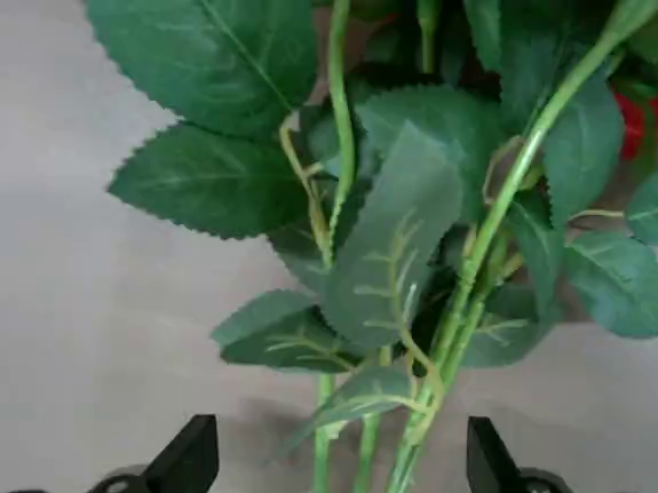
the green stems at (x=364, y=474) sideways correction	right by 0.7 cm
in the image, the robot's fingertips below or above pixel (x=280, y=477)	above
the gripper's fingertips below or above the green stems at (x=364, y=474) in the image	above
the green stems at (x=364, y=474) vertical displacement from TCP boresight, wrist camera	down by 2.7 cm
